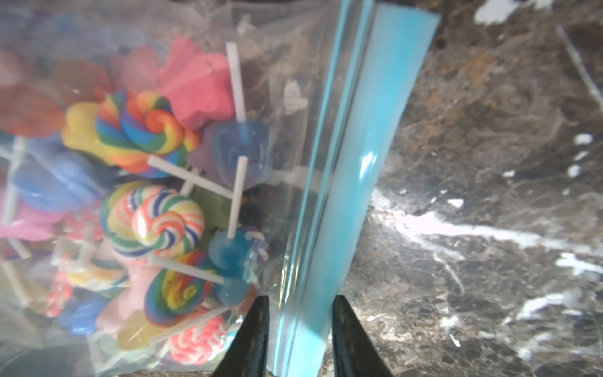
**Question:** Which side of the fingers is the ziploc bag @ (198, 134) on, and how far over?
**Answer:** Just about 3.1 cm to the left.

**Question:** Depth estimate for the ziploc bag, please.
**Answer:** Looks like 6.6 cm.

